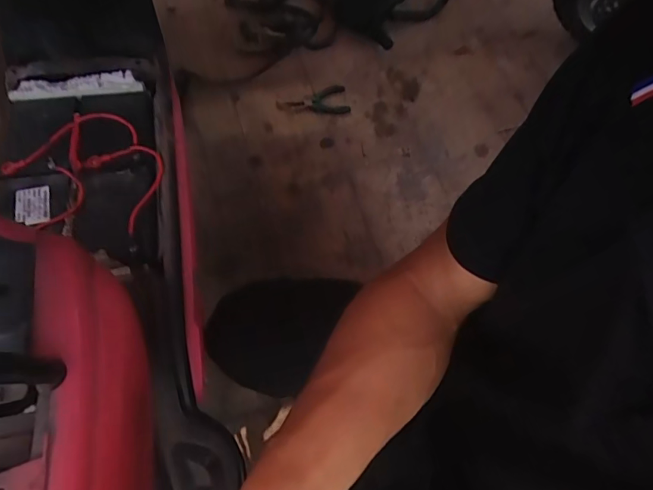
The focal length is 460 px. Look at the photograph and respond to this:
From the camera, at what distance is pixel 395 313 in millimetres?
341

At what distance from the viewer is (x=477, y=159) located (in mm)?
1039

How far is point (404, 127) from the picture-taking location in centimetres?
108.1

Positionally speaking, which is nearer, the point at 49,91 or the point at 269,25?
the point at 49,91

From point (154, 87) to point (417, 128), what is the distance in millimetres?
617

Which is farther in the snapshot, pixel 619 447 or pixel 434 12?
pixel 434 12

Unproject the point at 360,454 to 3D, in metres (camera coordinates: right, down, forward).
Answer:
(0.022, 0.136, 0.295)

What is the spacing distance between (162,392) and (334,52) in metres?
0.924

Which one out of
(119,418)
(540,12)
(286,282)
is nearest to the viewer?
(119,418)

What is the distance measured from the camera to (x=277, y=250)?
0.871m

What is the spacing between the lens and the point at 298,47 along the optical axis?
1.110 metres

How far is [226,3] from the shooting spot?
1099mm

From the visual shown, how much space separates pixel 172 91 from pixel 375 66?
59.7 centimetres

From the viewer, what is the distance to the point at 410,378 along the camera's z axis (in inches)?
12.85

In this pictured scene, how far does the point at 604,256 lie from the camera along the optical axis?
212 millimetres

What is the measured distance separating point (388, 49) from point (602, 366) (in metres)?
1.089

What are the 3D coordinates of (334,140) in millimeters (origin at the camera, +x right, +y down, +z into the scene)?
(18, -237, 1035)

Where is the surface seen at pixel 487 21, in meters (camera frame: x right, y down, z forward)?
(0.445, -0.618, 1.259)

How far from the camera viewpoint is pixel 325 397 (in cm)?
29.8

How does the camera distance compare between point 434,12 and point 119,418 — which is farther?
point 434,12

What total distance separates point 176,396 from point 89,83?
1.538 feet

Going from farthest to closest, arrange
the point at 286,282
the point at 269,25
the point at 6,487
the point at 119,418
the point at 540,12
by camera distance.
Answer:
1. the point at 540,12
2. the point at 269,25
3. the point at 286,282
4. the point at 119,418
5. the point at 6,487

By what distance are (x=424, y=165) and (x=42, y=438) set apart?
899 mm
